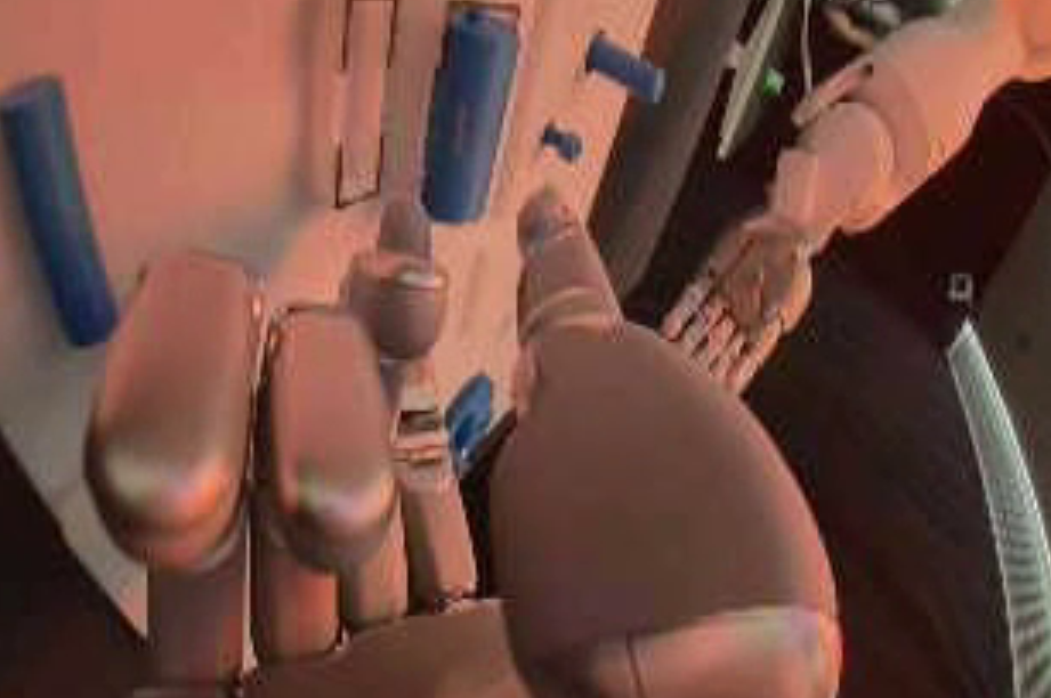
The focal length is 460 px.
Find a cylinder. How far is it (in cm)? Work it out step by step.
Location: (467, 107)
Opposite edges: (433, 109), (504, 121)
Apparent span = √((504 - 433)² + (121 - 109)²) = 72 px
Actual span ≈ 2.5 cm
Distance = focal length × actual span / apparent span = 460 × 2.5 / 72 = 16.0 cm
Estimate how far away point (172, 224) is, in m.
0.11
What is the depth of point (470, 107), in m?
0.15
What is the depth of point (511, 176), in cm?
24.2
